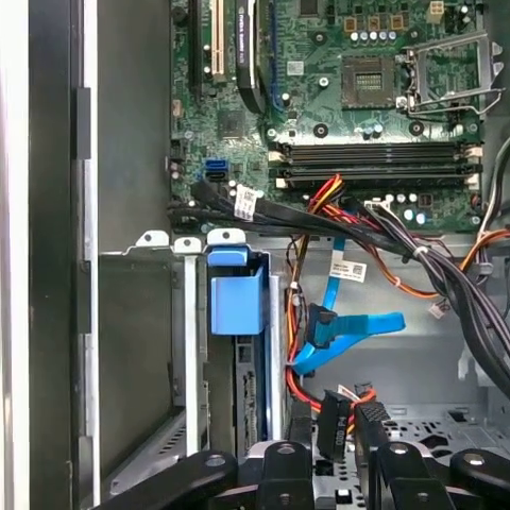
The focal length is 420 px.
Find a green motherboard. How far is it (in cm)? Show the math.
Pixel: (373, 106)
Opposite edges: (173, 114), (480, 116)
Size in the image = sqrt((480 - 173)^2 + (116 - 114)^2) = 307 px
True size ≈ 24.0 cm
Depth = focal length * true size / size in the image = 420 * 24.0 / 307 = 32.8 cm
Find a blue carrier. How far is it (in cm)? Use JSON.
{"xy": [236, 304], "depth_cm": 19.1}
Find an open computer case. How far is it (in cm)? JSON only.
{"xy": [55, 266], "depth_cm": 17.7}
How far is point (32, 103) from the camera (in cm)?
17.8
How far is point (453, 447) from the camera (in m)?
0.280
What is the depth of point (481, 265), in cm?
29.5
